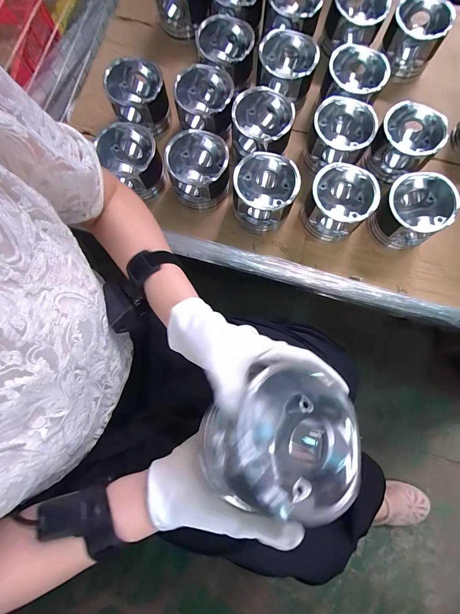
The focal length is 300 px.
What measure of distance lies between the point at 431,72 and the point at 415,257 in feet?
1.388

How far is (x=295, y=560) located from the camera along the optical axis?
1.175 feet

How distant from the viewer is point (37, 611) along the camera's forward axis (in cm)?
70.6

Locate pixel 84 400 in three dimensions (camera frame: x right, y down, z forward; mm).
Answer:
(-146, 94, 298)

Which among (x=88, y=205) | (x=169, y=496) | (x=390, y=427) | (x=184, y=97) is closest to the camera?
(x=169, y=496)

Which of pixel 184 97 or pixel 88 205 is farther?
pixel 184 97

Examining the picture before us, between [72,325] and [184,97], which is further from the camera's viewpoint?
[184,97]

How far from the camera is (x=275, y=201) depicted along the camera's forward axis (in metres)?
0.517

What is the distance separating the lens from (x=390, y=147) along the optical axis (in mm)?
538

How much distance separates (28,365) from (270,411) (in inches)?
7.36

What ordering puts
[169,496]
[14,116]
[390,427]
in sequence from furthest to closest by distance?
[390,427] → [169,496] → [14,116]

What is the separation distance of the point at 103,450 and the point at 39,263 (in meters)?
0.290

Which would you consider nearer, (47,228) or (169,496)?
(47,228)

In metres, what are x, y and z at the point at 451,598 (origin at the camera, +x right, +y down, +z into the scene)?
(0.533, 0.699, 0.714)

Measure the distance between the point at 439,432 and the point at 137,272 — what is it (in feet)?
2.893

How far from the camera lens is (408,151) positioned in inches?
20.82

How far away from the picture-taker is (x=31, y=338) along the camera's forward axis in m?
0.220

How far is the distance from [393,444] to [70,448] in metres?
0.778

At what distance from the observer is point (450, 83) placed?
26.07 inches

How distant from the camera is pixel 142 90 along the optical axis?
61.4 centimetres

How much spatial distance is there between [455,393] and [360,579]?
52.5 cm

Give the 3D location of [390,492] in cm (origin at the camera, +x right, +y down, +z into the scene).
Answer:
(39.1, 45.1, 72.2)

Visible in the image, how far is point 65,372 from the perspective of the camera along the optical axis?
0.256m
